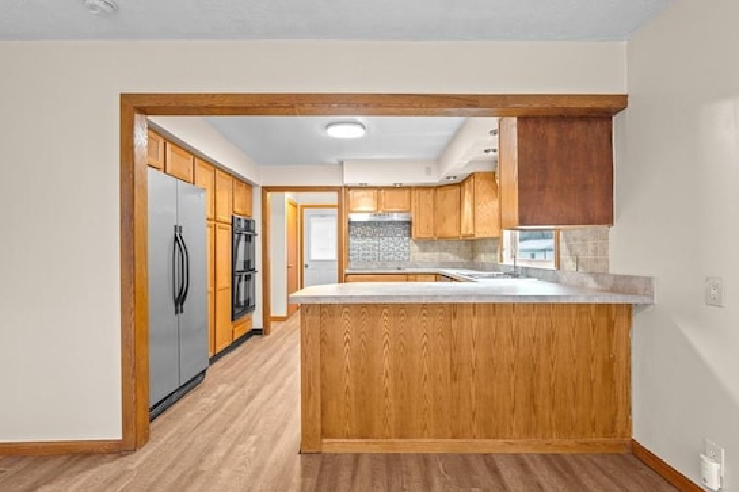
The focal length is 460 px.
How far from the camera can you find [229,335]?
5.07m

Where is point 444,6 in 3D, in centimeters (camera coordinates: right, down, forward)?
(36, -115, 221)

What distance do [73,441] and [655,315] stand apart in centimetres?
321

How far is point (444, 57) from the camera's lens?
258cm

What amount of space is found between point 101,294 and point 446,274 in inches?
147

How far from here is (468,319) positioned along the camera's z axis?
2.57 meters

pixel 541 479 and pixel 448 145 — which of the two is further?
pixel 448 145

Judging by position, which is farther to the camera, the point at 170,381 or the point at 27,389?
the point at 170,381

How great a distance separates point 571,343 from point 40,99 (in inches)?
129

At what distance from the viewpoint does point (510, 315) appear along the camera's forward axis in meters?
2.56

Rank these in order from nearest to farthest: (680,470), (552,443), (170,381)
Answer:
(680,470)
(552,443)
(170,381)

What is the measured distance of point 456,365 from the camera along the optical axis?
2559 mm

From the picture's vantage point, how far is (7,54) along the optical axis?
2.57 meters

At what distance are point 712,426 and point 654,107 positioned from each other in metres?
1.53

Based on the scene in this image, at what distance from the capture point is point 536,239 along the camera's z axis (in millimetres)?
4049

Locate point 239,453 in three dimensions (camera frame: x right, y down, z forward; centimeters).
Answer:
(-72, 115, 252)

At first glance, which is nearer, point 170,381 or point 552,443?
point 552,443

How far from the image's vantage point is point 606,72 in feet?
8.48

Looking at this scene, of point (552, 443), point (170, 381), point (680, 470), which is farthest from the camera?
point (170, 381)

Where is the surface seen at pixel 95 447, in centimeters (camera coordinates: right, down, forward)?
(-152, 112, 253)

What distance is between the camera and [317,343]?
256cm

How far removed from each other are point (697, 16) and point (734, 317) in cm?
131

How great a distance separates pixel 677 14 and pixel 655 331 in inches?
60.5
